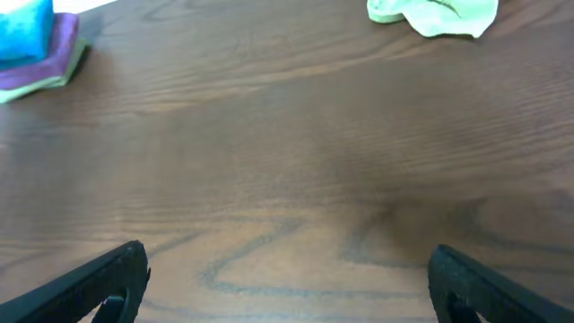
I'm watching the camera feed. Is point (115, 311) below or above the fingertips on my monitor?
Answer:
Point (115, 311) appears below the fingertips in the image.
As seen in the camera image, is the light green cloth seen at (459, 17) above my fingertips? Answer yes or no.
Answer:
Yes.
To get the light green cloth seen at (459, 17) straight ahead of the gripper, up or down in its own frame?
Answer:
In gripper coordinates, pointing straight at the light green cloth seen at (459, 17) requires the gripper to move up.
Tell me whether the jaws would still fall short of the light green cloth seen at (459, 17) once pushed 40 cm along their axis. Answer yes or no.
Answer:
No.
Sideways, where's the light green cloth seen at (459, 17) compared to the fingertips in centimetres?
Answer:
For the fingers to line up with the light green cloth seen at (459, 17), the hand should shift 18.7 cm to the right.
